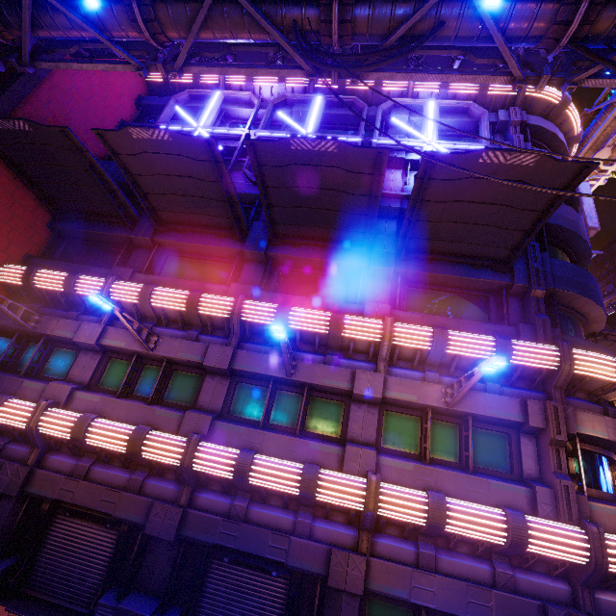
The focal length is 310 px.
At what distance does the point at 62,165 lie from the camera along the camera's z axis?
11344 mm

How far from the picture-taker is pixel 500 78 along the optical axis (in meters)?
7.47

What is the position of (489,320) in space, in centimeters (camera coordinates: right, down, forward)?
(648, 43, 1100)

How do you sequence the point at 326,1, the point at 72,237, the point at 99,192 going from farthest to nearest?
1. the point at 72,237
2. the point at 99,192
3. the point at 326,1

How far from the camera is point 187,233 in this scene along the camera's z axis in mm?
12961

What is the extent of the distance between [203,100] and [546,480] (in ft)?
72.4

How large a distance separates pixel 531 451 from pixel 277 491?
24.2ft

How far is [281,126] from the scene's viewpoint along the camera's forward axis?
16.7 metres

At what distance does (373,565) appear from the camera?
773 centimetres

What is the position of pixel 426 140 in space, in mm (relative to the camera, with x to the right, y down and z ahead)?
(5243, -7409, 13586)

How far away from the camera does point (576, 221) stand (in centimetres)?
1238

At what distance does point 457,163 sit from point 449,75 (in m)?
2.04

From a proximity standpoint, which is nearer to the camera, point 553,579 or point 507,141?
point 553,579

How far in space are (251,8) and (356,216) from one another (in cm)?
596

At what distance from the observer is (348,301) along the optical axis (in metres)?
11.6

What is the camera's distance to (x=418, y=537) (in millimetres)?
8211

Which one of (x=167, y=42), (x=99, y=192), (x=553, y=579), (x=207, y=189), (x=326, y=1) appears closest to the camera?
(x=326, y=1)

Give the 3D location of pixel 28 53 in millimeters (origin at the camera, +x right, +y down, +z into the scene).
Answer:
(-8213, -7478, 9047)

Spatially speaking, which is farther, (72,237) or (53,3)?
(72,237)

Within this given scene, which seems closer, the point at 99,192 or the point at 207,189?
the point at 207,189

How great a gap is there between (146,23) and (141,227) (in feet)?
23.3

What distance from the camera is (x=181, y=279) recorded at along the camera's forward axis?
1195 cm

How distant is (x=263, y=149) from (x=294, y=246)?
399cm
